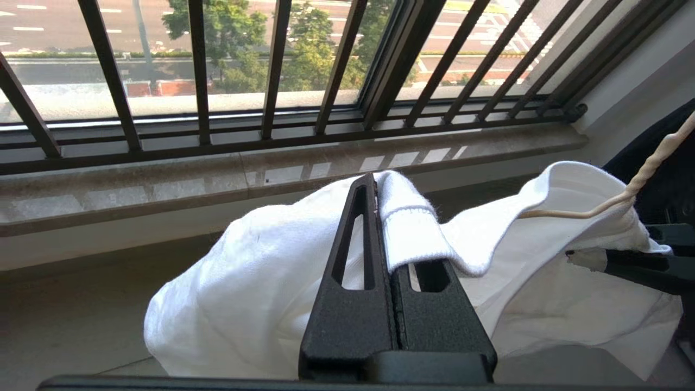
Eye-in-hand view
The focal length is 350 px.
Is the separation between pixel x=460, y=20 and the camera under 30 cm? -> No
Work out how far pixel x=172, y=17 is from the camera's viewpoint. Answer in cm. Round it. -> The camera is 55 cm from pixel x=172, y=17.
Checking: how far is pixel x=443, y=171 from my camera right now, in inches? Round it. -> Roughly 41 in from the viewpoint.
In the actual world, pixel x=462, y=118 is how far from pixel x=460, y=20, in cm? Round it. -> Somewhere around 32 cm.
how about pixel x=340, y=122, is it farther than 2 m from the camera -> No
